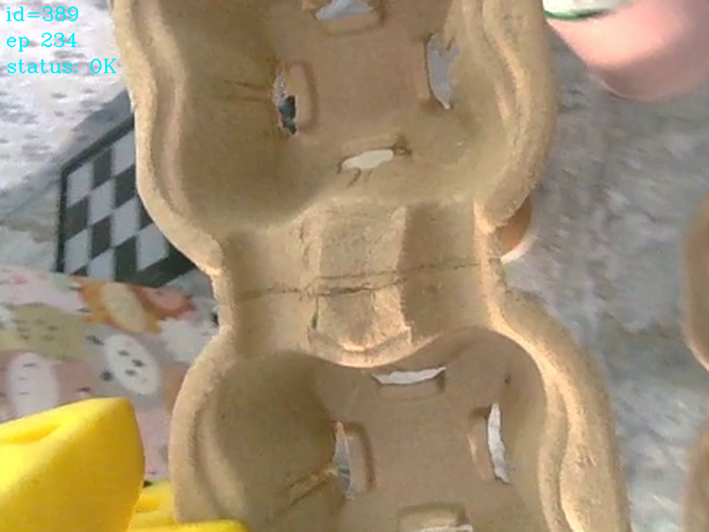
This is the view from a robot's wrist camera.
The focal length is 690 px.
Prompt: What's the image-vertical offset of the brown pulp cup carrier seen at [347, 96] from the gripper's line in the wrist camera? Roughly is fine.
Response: Up by 4 mm.

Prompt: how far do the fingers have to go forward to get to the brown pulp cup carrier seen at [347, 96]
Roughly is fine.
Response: 124 mm.

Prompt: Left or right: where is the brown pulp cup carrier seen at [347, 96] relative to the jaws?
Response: Left.

